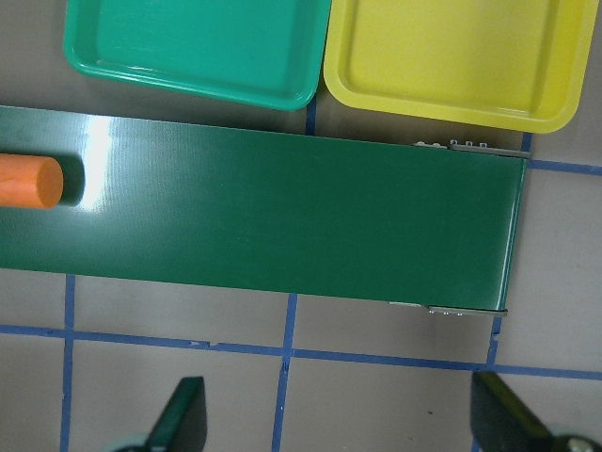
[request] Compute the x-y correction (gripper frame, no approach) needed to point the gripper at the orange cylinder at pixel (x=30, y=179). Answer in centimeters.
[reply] 24.5 centimeters to the left, then 7.4 centimeters up
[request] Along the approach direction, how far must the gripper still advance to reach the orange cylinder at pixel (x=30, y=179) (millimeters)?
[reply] Approximately 221 millimeters
